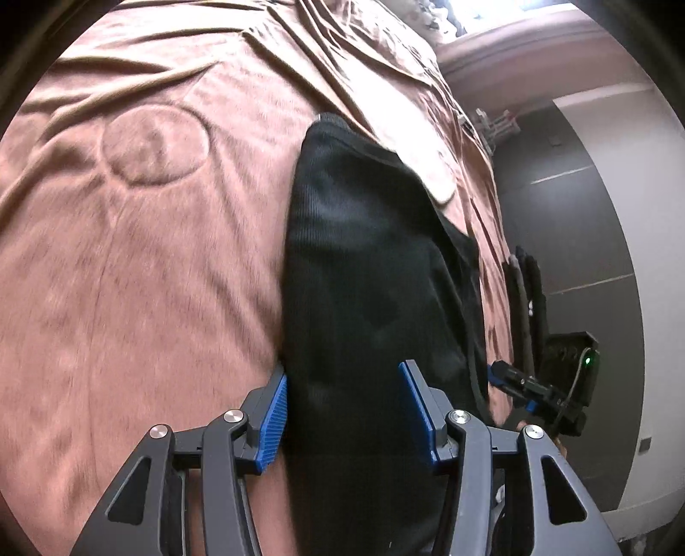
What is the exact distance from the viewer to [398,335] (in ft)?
0.521

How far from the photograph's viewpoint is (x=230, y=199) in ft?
0.349

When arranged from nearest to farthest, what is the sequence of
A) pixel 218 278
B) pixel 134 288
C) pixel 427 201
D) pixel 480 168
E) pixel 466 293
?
pixel 134 288 → pixel 218 278 → pixel 427 201 → pixel 466 293 → pixel 480 168

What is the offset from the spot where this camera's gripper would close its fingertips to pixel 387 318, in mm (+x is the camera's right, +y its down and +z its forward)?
(26, -21, 25)

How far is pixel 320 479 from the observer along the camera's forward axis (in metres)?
0.101

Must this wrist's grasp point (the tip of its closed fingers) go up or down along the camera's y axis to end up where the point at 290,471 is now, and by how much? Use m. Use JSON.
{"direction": "down", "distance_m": 0.046}

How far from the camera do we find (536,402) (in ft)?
0.748

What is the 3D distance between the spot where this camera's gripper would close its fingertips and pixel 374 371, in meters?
0.020

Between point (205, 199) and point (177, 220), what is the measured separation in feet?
0.055

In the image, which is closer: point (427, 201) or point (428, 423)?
point (428, 423)

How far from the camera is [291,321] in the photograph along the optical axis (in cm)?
11.4

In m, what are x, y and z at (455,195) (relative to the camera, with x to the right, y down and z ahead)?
(0.174, -0.156, 0.364)

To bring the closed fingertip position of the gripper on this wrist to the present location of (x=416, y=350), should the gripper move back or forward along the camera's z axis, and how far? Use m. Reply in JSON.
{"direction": "forward", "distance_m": 0.039}

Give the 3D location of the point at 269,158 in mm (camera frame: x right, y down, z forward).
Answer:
(-41, -76, 127)

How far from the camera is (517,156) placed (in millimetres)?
1257

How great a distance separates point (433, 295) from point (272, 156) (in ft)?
0.497

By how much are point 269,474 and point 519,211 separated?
1715mm

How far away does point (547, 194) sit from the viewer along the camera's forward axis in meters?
1.136

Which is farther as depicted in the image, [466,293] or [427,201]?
[466,293]

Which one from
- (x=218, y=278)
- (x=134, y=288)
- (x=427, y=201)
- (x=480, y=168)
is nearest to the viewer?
(x=134, y=288)

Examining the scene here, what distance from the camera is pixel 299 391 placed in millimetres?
107

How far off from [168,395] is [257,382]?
3.9 cm

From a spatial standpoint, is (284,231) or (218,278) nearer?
(218,278)

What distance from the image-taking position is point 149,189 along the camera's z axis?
7.8 centimetres

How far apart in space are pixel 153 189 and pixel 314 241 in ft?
0.264

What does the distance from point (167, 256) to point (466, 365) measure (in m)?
0.242

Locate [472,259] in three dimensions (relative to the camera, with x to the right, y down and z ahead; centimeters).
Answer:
(15.4, -4.3, 28.6)
